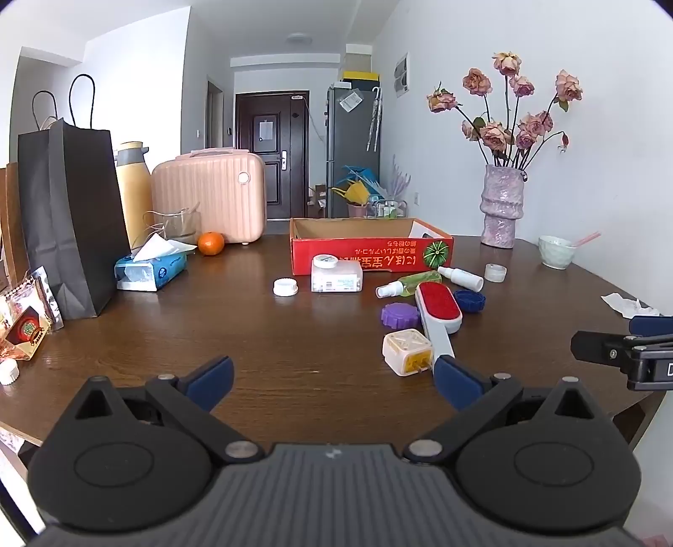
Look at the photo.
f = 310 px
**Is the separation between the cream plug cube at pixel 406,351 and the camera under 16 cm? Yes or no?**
No

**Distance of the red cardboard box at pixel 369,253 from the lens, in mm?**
The red cardboard box at pixel 369,253 sits about 594 mm away.

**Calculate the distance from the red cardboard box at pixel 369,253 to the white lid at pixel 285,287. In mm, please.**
My estimate is 181 mm.

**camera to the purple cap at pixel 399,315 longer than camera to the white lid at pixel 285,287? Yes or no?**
No

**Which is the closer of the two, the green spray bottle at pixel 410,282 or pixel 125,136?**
The nearer one is the green spray bottle at pixel 410,282.

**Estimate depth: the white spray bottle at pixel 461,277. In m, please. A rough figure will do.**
0.55 m, roughly.

